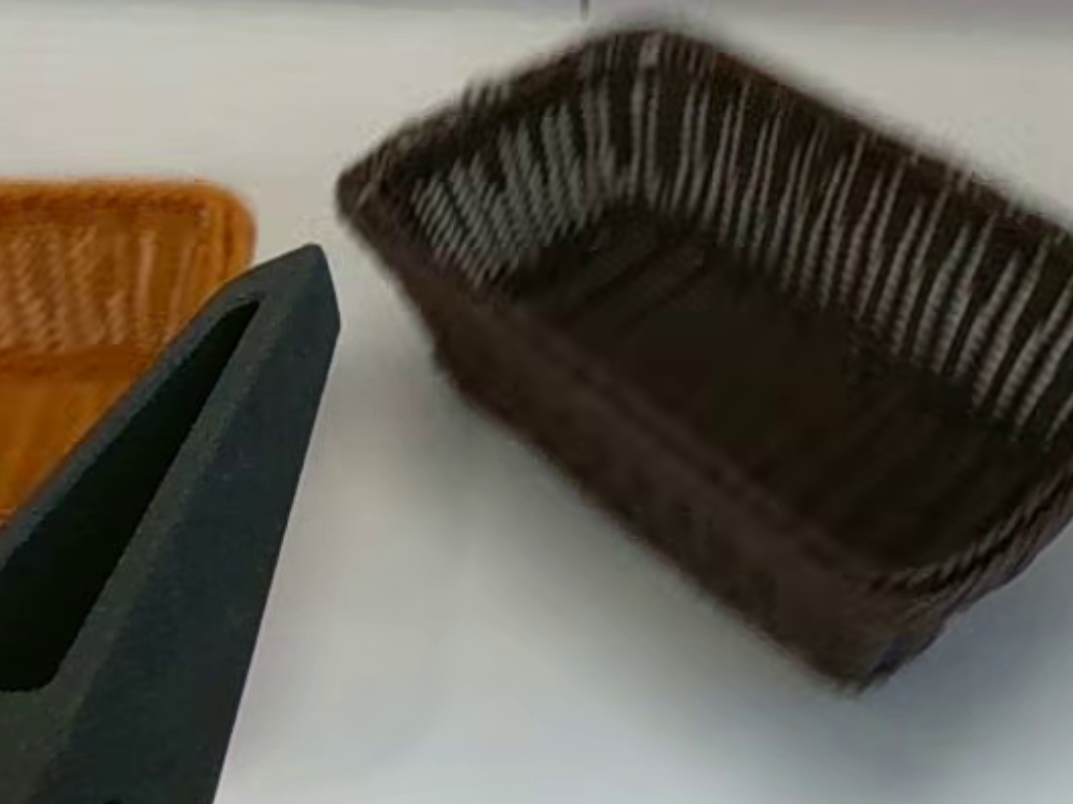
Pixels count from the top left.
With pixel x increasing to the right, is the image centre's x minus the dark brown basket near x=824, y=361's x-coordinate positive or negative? negative
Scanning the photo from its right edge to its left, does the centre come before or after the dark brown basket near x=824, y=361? after
